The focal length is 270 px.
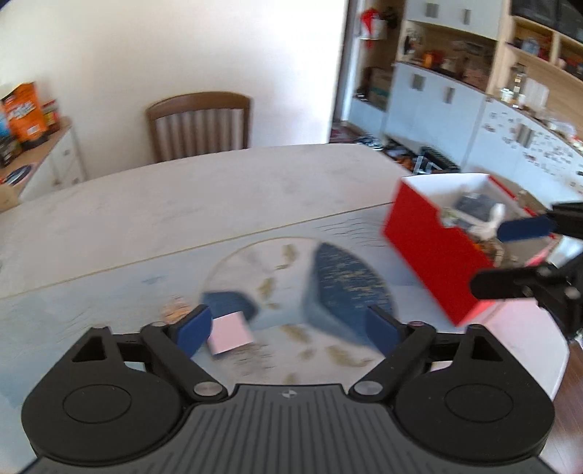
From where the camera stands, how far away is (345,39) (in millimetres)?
2440

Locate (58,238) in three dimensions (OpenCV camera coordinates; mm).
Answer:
(-420, -8, 367)

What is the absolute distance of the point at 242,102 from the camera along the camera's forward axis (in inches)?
40.39

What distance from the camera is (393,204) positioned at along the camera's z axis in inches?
15.77

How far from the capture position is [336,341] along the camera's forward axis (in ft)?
0.97

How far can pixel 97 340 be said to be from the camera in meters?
0.07

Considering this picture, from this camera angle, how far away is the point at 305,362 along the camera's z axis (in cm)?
27.5

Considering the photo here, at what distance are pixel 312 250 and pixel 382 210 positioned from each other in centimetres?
18.5

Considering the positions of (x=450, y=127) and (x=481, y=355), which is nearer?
(x=481, y=355)

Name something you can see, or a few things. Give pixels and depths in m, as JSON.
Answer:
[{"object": "red box", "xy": [433, 252], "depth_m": 0.338}, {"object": "blue-and-white desk mat", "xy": [109, 303], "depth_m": 0.298}]

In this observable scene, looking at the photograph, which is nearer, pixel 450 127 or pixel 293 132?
pixel 293 132

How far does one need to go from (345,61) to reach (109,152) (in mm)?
2774

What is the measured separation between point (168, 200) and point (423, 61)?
2.64 m

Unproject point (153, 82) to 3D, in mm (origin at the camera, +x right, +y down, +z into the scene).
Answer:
(-565, -670, 897)

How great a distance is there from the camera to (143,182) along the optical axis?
1.658ft

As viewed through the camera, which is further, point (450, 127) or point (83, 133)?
point (450, 127)

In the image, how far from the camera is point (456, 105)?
1674 mm

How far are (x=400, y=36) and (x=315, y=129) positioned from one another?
5.511 ft
